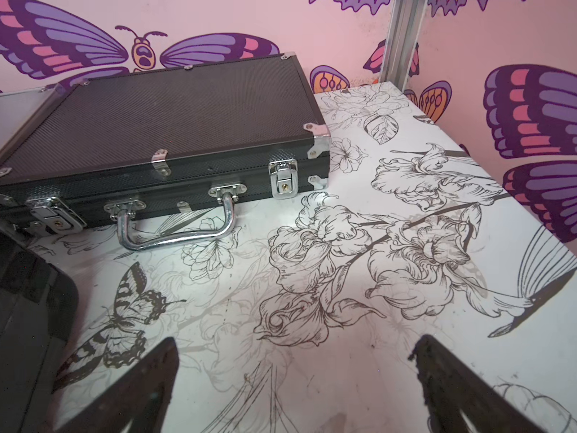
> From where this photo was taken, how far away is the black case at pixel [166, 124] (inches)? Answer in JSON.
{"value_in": 9.6}
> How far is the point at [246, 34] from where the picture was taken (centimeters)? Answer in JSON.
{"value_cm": 35.5}
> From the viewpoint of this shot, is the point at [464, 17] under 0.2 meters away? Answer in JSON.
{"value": false}
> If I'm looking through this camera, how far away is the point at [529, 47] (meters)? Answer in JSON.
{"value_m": 0.225}
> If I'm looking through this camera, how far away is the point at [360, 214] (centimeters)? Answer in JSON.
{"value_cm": 23.3}
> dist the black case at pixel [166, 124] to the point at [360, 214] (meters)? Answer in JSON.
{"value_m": 0.209}
